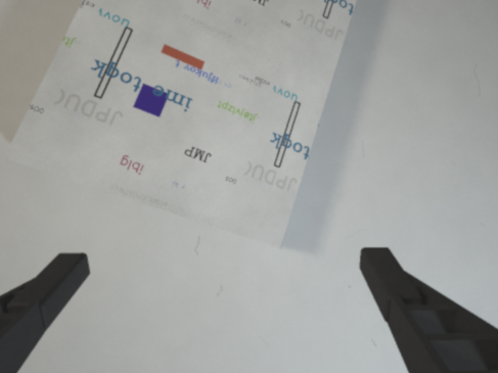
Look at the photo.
What lateral offset separates point <276, 14> from the gripper's fingertips? Report lengths in cm. Roughly is fine. 2 centimeters right
What lateral offset separates point <355, 149> from the gripper's fingertips? Report lengths in cm. Roughly is fine. 8 centimeters right
Which way must you shift to be aligned with the book at <200, 65>: left or right? left
How much further along its pointing direction must the tool tip go to reach the level of the book at <200, 65>? Report lengths in cm. Roughly is fine. 14 centimeters
